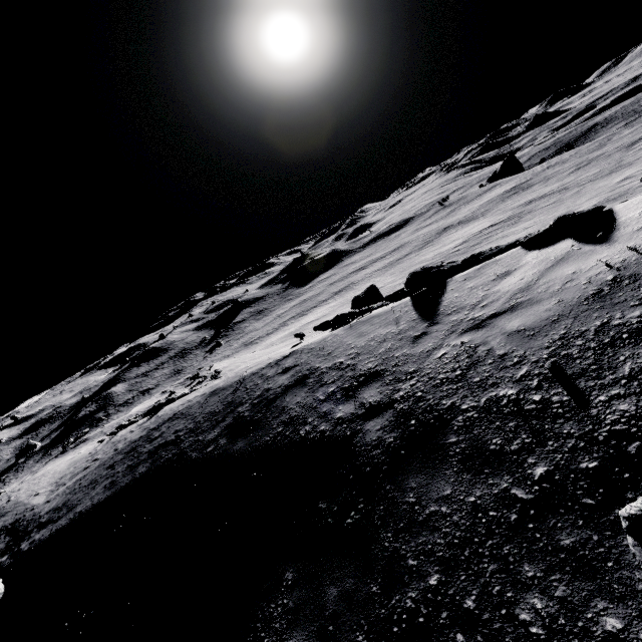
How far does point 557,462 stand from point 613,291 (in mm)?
2473

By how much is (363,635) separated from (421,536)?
0.98 meters

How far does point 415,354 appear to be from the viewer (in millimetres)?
6004

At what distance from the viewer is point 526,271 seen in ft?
20.2

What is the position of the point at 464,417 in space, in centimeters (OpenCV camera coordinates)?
(176, 118, 392)

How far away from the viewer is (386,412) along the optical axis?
497cm

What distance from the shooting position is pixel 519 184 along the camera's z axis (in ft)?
250

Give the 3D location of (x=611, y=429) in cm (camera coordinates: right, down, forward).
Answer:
(253, 95, 279)

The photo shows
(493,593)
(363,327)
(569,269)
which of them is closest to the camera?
(493,593)

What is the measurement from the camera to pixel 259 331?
79.3 metres

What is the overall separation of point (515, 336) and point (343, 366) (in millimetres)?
3608

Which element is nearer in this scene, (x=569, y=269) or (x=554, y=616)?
(x=554, y=616)

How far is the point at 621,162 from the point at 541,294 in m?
62.0

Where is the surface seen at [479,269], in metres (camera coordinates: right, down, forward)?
(3.76, -1.22, 7.60)

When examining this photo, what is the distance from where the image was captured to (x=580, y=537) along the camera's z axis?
7.80 ft

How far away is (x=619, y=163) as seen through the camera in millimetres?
46531

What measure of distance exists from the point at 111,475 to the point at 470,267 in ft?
43.4

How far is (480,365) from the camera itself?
4.44m

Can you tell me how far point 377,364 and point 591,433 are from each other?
381 cm

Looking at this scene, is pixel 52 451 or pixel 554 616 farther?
pixel 52 451

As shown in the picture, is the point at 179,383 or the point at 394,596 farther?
the point at 179,383

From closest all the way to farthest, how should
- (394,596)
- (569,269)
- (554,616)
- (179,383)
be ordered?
(554,616) < (394,596) < (569,269) < (179,383)

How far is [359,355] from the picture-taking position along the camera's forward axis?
7234 mm
